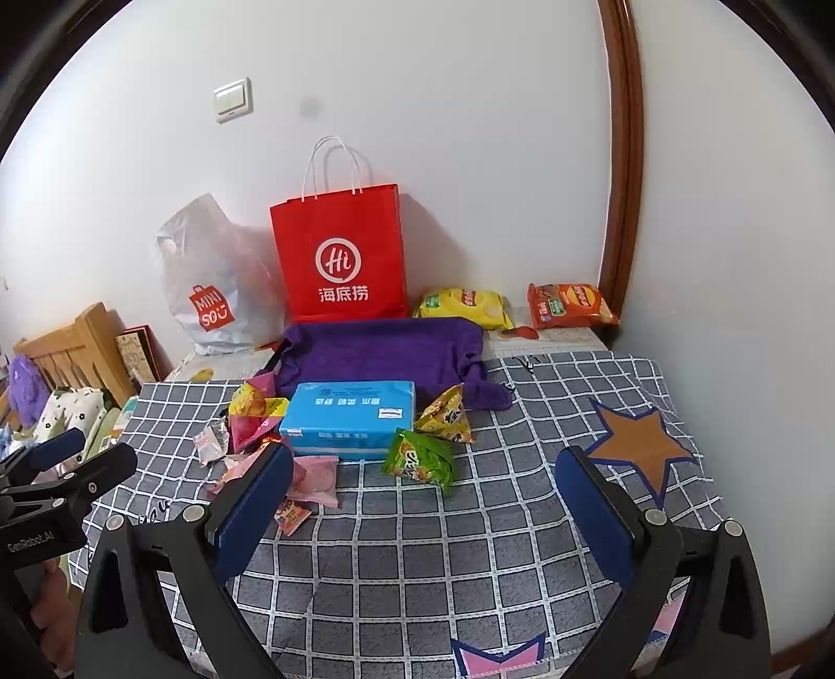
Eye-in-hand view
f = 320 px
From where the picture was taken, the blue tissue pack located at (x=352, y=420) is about 34cm away.
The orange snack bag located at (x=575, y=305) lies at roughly 62cm from the camera.
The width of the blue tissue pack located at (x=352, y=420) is 10cm.
